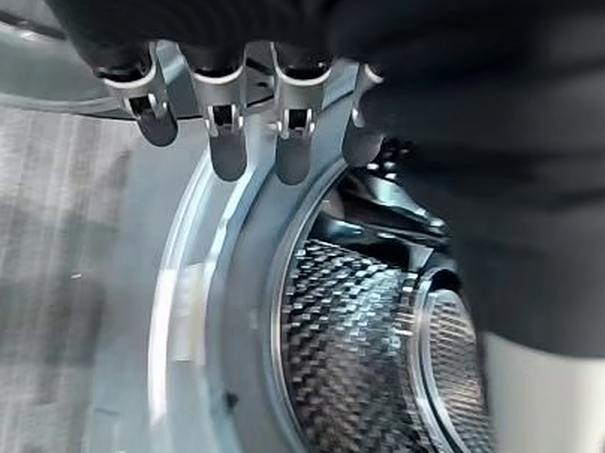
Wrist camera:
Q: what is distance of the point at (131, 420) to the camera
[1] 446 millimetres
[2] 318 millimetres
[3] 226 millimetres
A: 1
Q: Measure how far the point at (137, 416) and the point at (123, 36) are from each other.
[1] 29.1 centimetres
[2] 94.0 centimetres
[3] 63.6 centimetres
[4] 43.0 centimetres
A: 4
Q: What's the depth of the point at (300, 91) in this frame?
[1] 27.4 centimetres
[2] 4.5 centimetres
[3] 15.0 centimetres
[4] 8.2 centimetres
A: 3
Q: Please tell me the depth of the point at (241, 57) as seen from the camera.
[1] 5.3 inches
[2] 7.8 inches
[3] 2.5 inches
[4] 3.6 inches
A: 1
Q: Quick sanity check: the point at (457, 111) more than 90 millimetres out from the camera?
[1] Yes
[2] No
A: 2
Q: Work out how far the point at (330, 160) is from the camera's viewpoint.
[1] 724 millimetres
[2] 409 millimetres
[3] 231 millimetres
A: 2
